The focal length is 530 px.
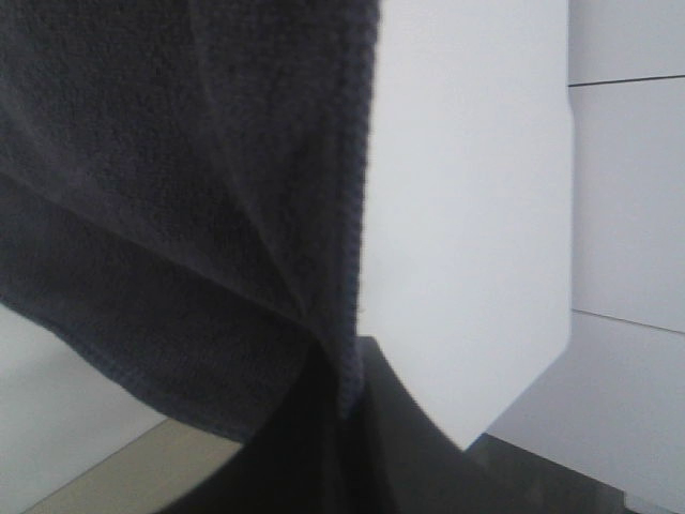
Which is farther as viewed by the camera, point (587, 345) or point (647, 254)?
point (587, 345)

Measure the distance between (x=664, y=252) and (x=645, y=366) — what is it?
0.198 metres

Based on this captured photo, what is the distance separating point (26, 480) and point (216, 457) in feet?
0.456

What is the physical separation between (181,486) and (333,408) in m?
0.388

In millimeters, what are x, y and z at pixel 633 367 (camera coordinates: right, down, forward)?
(440, 196, 819)

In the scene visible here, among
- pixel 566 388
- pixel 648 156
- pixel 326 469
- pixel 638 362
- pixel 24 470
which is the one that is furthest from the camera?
pixel 566 388

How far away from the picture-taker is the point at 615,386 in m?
0.855

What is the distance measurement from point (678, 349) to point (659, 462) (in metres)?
0.241

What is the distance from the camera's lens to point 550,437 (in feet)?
3.281

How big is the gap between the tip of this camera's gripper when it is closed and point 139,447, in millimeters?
329

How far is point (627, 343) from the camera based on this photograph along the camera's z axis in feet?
2.638

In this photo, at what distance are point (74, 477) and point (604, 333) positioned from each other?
0.738m

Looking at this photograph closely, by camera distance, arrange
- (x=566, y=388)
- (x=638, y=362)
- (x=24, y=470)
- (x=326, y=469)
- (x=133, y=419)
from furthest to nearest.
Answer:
(x=566, y=388) > (x=638, y=362) > (x=133, y=419) > (x=24, y=470) > (x=326, y=469)

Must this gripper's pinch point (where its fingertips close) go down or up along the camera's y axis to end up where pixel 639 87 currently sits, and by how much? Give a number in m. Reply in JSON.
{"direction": "up", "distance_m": 0.210}

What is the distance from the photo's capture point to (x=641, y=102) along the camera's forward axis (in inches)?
25.35

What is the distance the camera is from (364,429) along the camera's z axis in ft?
0.273

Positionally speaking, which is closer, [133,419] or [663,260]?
[133,419]

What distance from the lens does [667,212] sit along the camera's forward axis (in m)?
0.684

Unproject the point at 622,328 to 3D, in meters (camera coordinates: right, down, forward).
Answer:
(0.413, 0.133, 0.799)

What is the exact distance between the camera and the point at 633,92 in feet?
2.117

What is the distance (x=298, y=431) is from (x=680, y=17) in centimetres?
66.7

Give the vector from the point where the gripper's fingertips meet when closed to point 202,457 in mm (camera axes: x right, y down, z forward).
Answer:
(-112, 144, 311)

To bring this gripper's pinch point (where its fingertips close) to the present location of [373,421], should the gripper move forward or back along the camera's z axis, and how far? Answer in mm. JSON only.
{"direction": "back", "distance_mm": 37}

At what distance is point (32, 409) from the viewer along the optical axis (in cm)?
33.8

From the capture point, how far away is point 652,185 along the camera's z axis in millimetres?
680

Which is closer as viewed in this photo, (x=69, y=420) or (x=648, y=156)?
(x=69, y=420)

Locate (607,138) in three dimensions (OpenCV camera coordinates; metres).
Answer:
(0.337, -0.127, 0.689)
